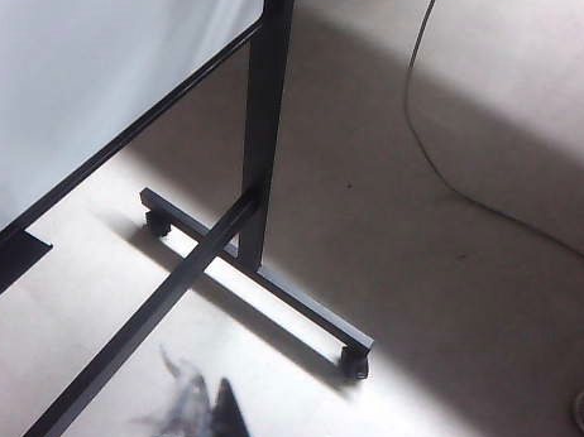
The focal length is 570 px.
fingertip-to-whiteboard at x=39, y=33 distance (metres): 0.308
